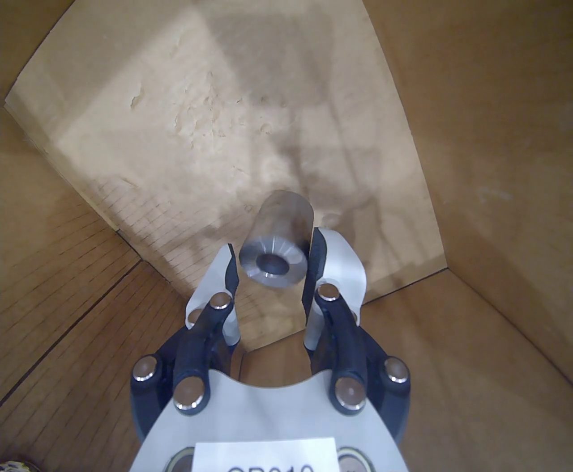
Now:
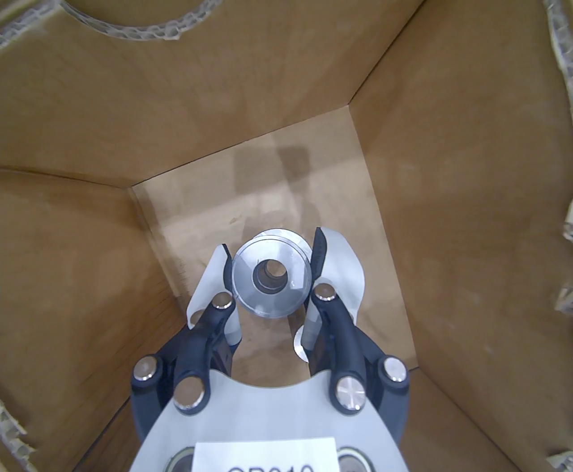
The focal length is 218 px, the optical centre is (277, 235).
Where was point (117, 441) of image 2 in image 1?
[43, 400]
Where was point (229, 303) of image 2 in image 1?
on the gripper
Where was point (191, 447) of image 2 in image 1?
on the gripper
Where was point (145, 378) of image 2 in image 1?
on the gripper
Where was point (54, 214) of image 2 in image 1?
out of view
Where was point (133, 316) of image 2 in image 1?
[43, 260]
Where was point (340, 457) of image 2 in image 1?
on the gripper
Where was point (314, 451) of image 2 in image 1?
on the gripper
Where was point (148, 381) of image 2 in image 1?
on the gripper
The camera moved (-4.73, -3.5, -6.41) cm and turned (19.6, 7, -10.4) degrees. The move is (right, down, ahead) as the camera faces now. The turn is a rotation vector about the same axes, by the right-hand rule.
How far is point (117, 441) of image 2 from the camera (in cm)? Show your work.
Same point in image 1: (43, 400)
Lens distortion: too large to triangulate
Depth ≈ 11.7 cm
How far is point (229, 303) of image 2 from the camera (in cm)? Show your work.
Same point in image 1: it moves with the camera, so can't triangulate
Depth ≈ 8.6 cm
